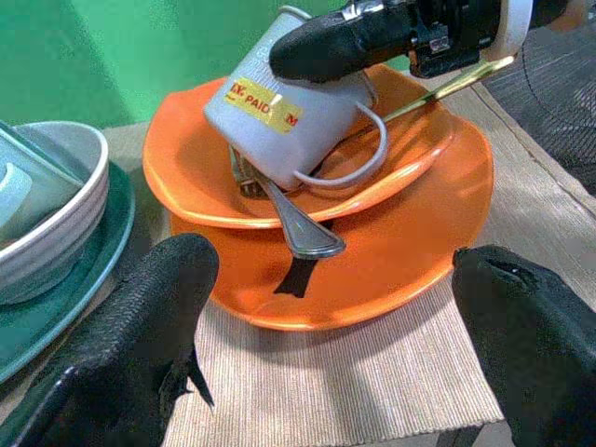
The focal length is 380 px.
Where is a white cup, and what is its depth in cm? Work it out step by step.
Pixel: (284, 125)
Edge pixels: (245, 56), (370, 174)
Span in pixels = sqrt((370 - 245)**2 + (174 - 56)**2) = 172 px
True span ~ 9.3 cm
Distance from the camera = focal length * true span / span in pixels = 380 * 9.3 / 172 = 20.5 cm
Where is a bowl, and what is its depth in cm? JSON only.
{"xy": [42, 256], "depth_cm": 18.2}
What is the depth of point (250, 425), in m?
0.166
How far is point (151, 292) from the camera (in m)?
0.070
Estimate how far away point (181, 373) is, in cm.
8.0
